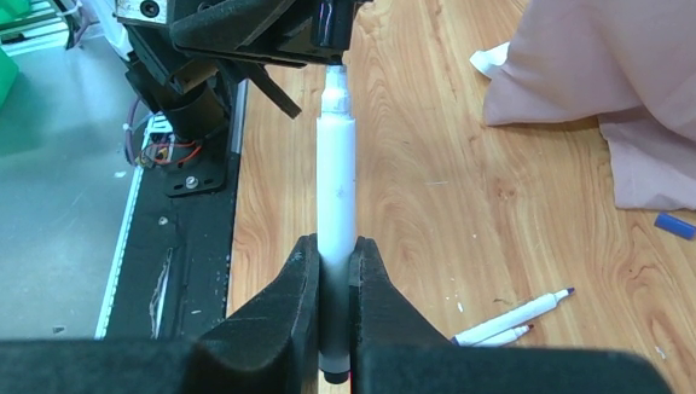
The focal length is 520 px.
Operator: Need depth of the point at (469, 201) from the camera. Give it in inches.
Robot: Its depth is about 19.5 in.
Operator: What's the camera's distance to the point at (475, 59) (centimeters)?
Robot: 57.1 cm.
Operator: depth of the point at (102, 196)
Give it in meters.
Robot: It's about 0.604 m away.
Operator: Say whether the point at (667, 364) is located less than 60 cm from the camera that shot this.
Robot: Yes
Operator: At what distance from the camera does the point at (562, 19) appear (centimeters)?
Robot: Roughly 39.8 cm from the viewpoint.
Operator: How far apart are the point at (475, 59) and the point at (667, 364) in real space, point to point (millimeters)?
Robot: Around 350 mm, point to point.
